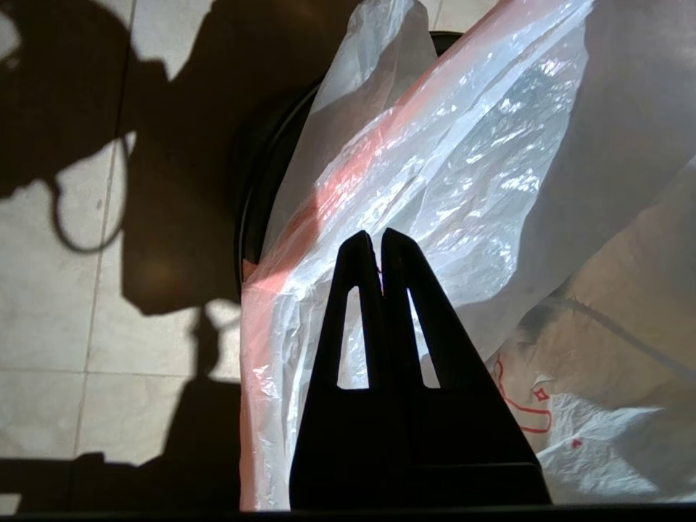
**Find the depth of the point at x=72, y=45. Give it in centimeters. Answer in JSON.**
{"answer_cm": 42.9}

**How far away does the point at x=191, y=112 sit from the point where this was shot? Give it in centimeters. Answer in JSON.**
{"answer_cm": 48.4}

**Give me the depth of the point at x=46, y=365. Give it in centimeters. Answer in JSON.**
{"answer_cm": 50.8}

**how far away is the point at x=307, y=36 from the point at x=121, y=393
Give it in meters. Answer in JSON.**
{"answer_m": 0.453}

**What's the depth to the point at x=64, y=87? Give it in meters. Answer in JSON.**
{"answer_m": 0.438}

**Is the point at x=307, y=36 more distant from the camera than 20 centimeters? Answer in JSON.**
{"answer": true}

